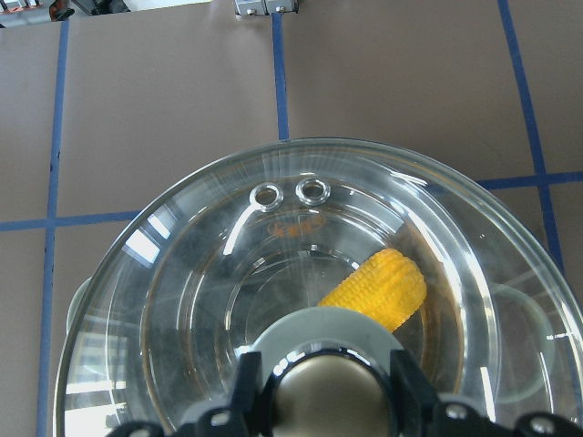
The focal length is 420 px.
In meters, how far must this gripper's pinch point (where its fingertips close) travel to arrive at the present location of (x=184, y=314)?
0.12

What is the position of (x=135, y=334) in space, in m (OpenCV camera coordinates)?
(-0.092, 0.068, 0.240)

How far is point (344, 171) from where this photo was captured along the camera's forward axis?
25.1cm

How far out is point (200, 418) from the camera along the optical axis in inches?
4.36

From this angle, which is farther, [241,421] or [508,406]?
[508,406]

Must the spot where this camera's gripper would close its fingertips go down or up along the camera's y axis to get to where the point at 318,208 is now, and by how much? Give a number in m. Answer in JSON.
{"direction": "up", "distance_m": 0.065}

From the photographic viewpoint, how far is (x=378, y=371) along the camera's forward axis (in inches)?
5.54

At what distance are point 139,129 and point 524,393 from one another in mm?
404

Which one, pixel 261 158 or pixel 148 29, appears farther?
pixel 148 29

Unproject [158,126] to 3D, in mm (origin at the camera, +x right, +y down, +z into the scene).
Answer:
(-144, -94, 439)

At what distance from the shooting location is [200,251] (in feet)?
0.84

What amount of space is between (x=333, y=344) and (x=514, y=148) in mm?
338

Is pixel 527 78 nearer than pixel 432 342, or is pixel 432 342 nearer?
pixel 432 342

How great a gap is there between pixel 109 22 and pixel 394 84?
324mm

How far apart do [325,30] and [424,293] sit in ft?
1.00

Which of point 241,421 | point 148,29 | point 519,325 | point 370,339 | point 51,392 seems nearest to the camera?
point 241,421

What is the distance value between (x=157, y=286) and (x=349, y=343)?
14.1 centimetres

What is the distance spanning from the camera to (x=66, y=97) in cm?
45.6

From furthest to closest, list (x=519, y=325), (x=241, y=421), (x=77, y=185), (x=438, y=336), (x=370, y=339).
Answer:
(x=77, y=185)
(x=438, y=336)
(x=519, y=325)
(x=370, y=339)
(x=241, y=421)

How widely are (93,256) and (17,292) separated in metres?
0.08

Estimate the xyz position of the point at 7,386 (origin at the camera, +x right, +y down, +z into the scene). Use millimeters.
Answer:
(-275, 163, 397)

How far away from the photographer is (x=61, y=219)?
0.43 meters

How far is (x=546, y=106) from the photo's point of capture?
0.41 metres

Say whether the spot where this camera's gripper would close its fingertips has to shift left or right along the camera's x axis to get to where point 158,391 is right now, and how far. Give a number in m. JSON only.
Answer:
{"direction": "left", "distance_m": 0.091}

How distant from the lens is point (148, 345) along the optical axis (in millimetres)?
243

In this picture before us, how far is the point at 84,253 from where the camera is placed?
418 millimetres

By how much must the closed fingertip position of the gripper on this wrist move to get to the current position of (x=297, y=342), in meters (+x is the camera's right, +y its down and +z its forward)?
(-0.011, -0.012, 0.000)
